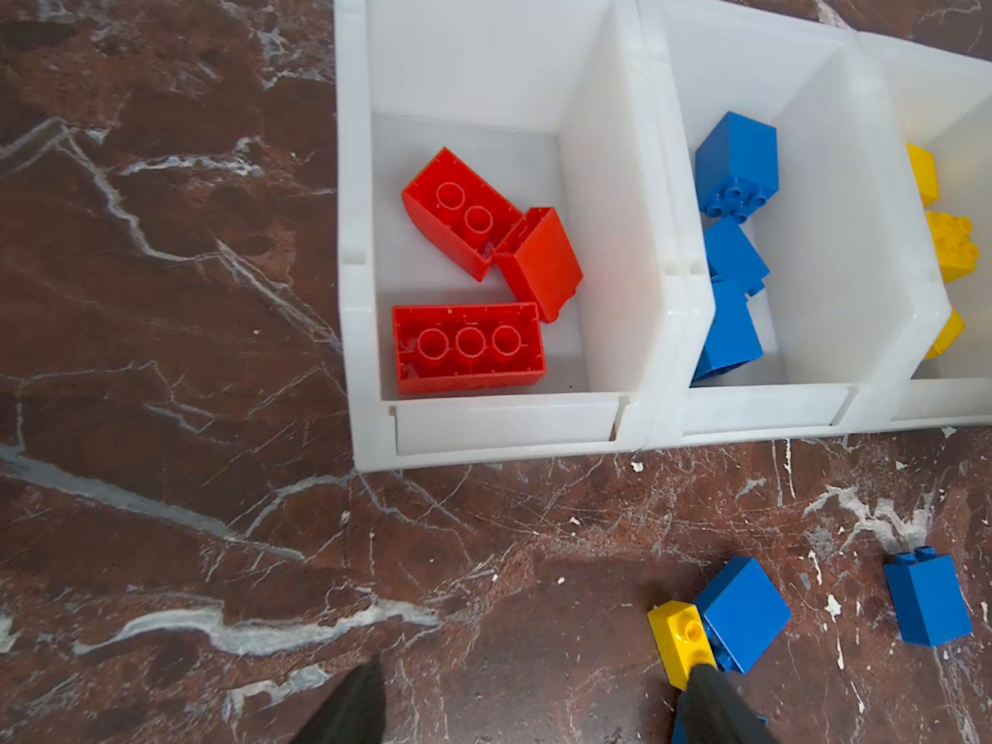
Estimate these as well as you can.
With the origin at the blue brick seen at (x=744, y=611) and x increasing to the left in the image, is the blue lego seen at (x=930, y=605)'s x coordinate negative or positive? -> Negative.
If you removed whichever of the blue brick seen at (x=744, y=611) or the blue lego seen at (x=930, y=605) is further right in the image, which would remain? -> The blue brick.
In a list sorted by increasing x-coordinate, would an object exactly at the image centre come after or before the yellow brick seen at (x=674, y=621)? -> Before.
